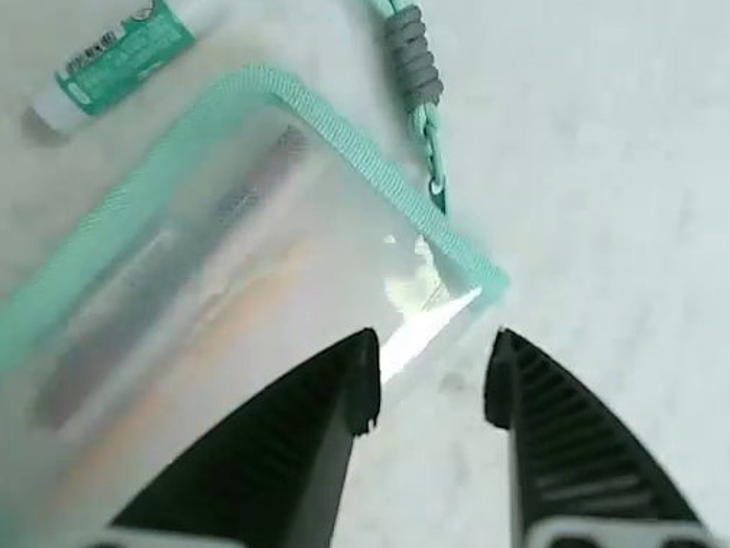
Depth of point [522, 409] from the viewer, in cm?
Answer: I'd say 11.0 cm.
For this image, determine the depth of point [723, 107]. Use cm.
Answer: Estimated at 26.9 cm.
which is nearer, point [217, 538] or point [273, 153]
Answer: Should be point [217, 538].
